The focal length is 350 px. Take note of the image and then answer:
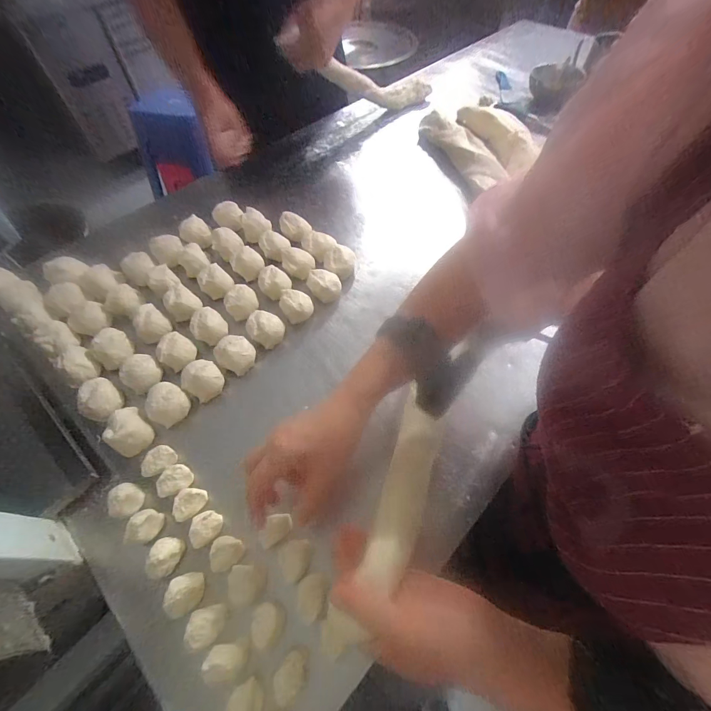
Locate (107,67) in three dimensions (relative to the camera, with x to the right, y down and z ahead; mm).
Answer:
(-1119, -1303, 1598)

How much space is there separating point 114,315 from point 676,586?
2.143 feet

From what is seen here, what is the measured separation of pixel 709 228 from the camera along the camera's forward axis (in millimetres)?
150

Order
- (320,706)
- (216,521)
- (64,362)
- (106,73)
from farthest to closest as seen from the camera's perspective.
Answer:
(106,73) → (64,362) → (216,521) → (320,706)

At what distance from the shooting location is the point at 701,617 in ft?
0.471

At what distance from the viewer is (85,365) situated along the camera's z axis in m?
0.473

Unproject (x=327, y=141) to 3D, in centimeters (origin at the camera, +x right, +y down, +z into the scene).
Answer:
(-6.7, -50.0, 82.6)

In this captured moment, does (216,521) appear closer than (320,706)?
No

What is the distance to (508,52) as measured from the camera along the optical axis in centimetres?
120.7

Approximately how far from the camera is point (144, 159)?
1.683 metres

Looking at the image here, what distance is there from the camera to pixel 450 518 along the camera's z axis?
1.286 feet

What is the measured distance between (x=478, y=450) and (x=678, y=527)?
0.273 meters

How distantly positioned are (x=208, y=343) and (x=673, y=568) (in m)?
0.512

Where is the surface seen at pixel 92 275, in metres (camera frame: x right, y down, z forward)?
(-0.401, -0.122, 0.539)

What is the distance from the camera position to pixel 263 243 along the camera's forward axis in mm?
582

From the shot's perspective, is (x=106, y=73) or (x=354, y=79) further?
(x=106, y=73)

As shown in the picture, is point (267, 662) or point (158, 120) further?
point (158, 120)

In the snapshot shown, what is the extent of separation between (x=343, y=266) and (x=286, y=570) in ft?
1.373

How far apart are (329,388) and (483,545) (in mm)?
256

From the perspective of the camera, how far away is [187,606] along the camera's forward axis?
340 millimetres

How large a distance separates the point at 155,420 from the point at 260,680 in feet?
0.958

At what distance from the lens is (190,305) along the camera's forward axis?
1.712 ft

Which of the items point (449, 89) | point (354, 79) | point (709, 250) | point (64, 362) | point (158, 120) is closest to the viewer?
point (709, 250)
